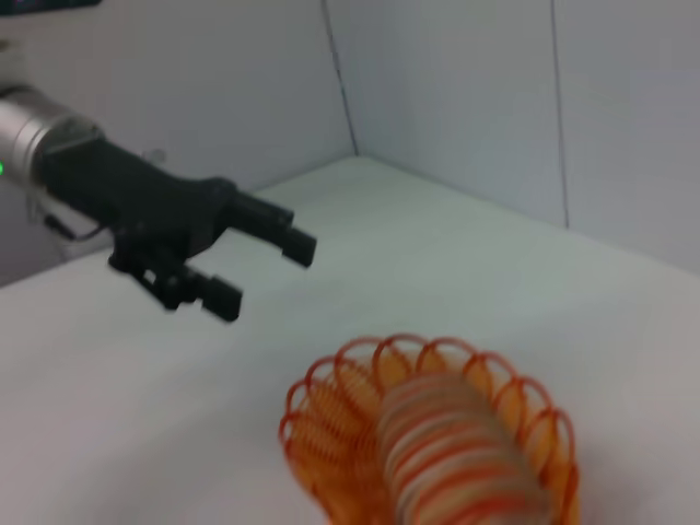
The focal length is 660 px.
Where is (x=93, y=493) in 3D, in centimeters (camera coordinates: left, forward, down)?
(16.4, 41.7, 14.3)

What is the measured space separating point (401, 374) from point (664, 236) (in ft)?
0.785

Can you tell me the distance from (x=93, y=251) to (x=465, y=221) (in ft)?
1.445

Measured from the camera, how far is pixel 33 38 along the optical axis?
69.2 cm

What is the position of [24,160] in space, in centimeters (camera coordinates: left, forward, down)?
(17.2, 34.6, -5.4)

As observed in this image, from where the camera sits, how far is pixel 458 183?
719mm

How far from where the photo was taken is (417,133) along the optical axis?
0.752 meters

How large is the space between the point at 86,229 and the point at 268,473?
19.82 inches

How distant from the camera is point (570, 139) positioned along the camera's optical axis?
545 mm

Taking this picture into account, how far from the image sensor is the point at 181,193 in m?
0.359

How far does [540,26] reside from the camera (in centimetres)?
52.2

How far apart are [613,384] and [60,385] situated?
418mm

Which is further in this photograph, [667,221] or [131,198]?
[667,221]

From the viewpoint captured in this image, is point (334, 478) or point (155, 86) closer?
point (334, 478)

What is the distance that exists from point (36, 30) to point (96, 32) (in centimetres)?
5.9

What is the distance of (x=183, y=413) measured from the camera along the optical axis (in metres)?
0.471

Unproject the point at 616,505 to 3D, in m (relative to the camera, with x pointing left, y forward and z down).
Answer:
(-0.128, 0.330, 0.119)

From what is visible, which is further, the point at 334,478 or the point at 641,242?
the point at 641,242

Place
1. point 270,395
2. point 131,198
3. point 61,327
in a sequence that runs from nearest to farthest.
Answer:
1. point 131,198
2. point 270,395
3. point 61,327

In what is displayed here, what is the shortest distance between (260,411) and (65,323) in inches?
11.18

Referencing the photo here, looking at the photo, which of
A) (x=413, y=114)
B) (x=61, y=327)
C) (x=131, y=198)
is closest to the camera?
(x=131, y=198)

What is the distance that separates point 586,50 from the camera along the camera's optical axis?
0.493m

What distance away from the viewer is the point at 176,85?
0.774 m
